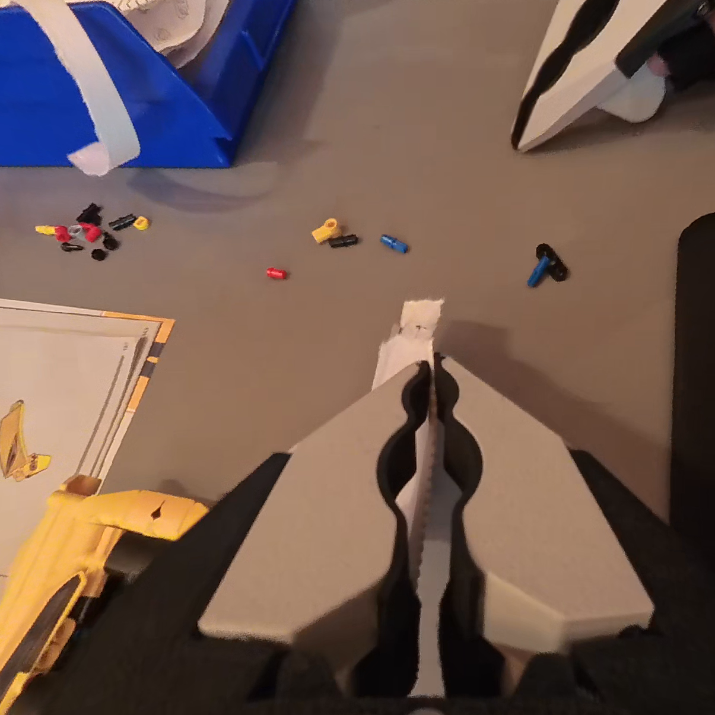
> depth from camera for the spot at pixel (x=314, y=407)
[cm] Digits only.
24.6
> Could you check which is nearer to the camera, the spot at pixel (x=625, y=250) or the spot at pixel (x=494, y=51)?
spot at pixel (x=625, y=250)
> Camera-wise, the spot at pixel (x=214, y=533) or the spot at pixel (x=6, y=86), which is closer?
spot at pixel (x=214, y=533)
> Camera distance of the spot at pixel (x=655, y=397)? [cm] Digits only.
19.4
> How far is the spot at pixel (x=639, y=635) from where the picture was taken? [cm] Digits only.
5.4
